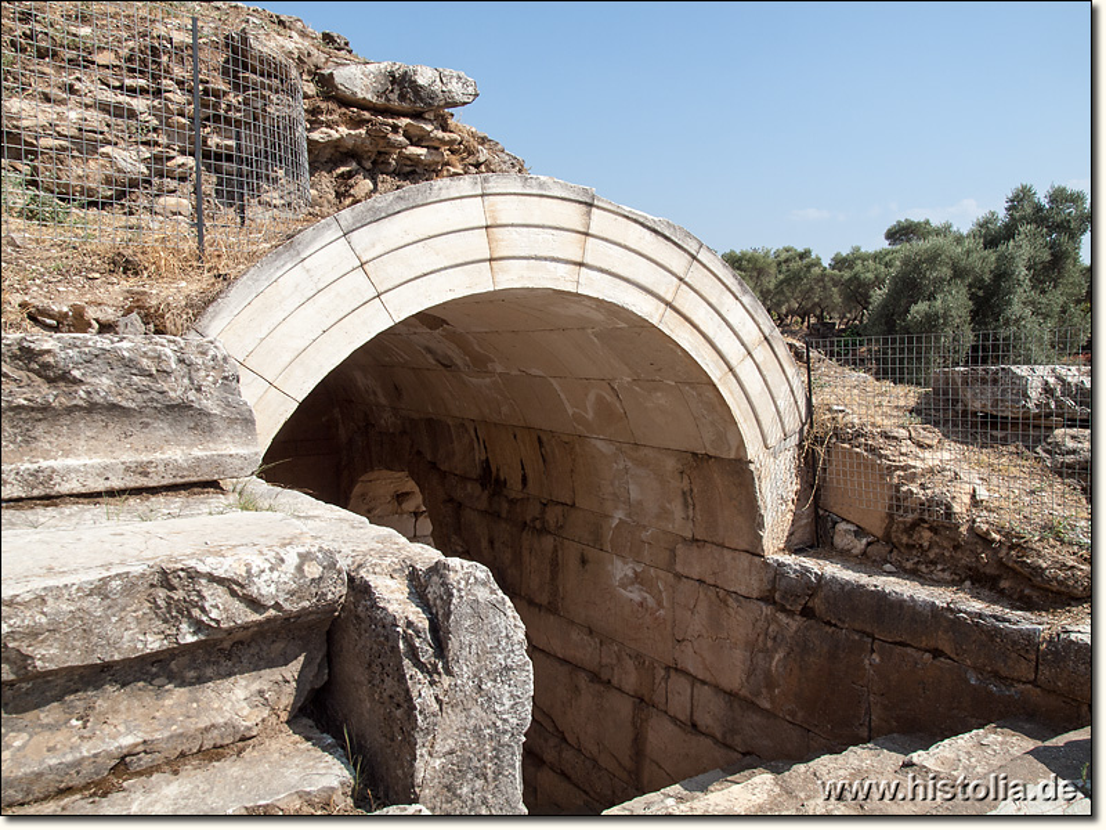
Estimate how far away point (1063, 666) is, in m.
3.959
